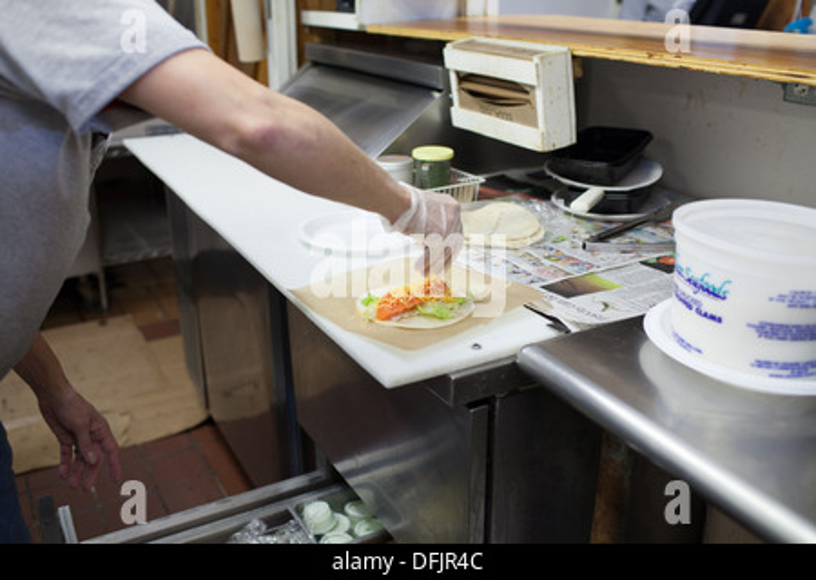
From where the picture was taken, the flour tortilla at [417, 318] is about 1.9 m away.
Of the plastic glove and the plastic container at [601, 154], the one nearer the lens is the plastic glove.
The distance separating the point at [254, 106] and the plastic glove at [432, 227] is roughly 0.5 m.
The range from the camera to the white plate at [626, 183] is 2.4 m.
As for the point at [254, 106] and the cardboard box, the farther away is the cardboard box.
Out of the point at [579, 299] and the point at [287, 347], the one further from the camera is the point at [287, 347].
The z-distance from the camera to the point at [787, 299] is 1.6 m.
From the plastic container at [601, 154] to the flour tortilla at [417, 318] it is 0.7 m.
